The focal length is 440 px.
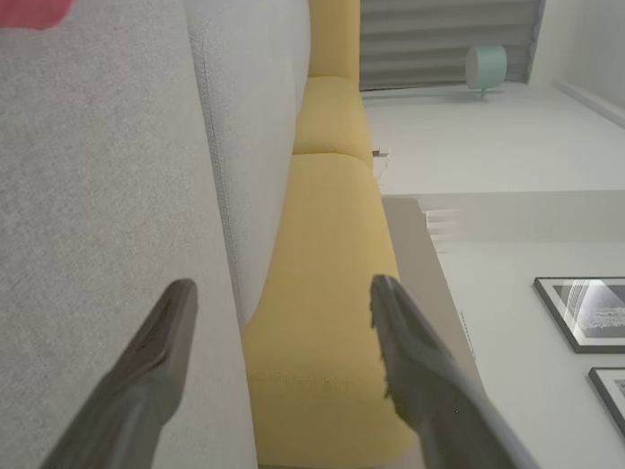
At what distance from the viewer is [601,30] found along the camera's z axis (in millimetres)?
3272

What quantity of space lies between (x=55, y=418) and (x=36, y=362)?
0.096 feet

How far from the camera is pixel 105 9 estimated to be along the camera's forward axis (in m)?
0.225

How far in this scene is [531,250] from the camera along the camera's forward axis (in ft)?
7.219

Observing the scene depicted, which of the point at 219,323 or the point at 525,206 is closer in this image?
the point at 219,323

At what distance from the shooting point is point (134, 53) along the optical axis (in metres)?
0.257

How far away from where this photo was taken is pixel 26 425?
160 mm

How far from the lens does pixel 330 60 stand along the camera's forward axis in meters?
2.809

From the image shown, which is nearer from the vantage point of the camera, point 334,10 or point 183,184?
point 183,184

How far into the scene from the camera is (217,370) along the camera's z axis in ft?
1.312

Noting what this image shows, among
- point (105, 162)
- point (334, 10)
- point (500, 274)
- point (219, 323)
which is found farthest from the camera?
point (334, 10)

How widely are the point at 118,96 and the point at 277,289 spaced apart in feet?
2.629

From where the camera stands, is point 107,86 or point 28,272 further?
point 107,86

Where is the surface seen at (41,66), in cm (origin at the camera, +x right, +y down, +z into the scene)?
(-11.1, -6.9, 17.3)

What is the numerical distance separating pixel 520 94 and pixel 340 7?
1670 millimetres

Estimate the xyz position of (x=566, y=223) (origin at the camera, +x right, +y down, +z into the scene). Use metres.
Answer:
(1.222, -0.053, 2.195)

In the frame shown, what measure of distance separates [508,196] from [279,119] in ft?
4.885

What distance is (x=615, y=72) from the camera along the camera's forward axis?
314.0 centimetres

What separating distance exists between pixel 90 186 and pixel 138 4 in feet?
0.445

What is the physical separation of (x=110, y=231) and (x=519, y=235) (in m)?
2.306

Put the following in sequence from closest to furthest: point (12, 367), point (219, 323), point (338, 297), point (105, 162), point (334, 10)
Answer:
point (12, 367) < point (105, 162) < point (219, 323) < point (338, 297) < point (334, 10)

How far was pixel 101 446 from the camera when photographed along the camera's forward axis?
0.200ft

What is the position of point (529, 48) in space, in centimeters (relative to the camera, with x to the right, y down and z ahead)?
(175.2, -151.1, 370.5)
